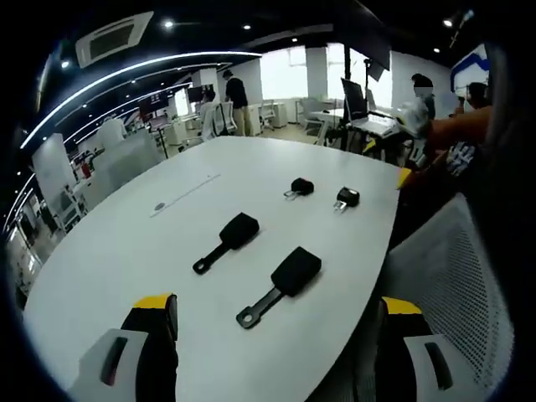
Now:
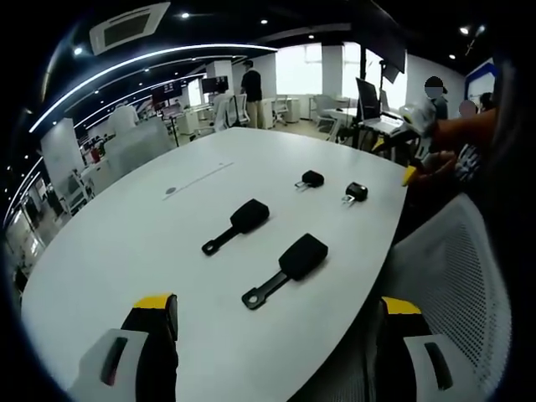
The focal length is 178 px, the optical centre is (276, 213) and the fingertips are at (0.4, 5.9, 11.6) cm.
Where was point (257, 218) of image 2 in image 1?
[247, 232]
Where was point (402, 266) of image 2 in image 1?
[399, 270]
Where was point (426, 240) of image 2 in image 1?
[423, 245]
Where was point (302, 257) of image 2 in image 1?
[296, 272]
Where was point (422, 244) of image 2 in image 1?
[419, 248]
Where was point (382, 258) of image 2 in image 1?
[378, 268]
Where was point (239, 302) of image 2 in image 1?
[234, 322]
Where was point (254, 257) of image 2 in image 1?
[246, 273]
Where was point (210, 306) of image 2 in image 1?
[205, 326]
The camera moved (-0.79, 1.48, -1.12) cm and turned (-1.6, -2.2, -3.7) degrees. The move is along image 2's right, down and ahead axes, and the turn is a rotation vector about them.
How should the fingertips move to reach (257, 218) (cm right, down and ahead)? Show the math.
Same point in image 1: (247, 232)
Lens distortion: small
Without the rotation = (247, 232) rotated by (1.6, 2.2, 3.7) degrees = (253, 225)
Shift in y = 225 − 218 = 7 px, too small to triangulate
Depth by eye ≈ 35.4 cm
Right of the camera = (x − centre x) × depth ÷ focal length = (257 − 276) × 35.4 ÷ 178 = -3.8 cm
Down from the camera = (y − centre y) × depth ÷ focal length = (218 − 213) × 35.4 ÷ 178 = 1.0 cm
Offset = (right, down, depth) − fingertips = (-3.8, 1.0, 35.4) − (0.4, 5.9, 11.6) = (-4.2, -4.9, 23.8) cm
Between the fingers? no
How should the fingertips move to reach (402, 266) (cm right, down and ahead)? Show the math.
Same point in image 1: (399, 270)
Lens distortion: too large to triangulate
Depth by eye ≈ 23.9 cm
Right of the camera ≈ 21.7 cm
Down from the camera ≈ 9.2 cm
Offset = (right, down, depth) − fingertips = (21.7, 9.2, 23.9) − (0.4, 5.9, 11.6) = (21.3, 3.3, 12.3) cm
Between the fingers? no
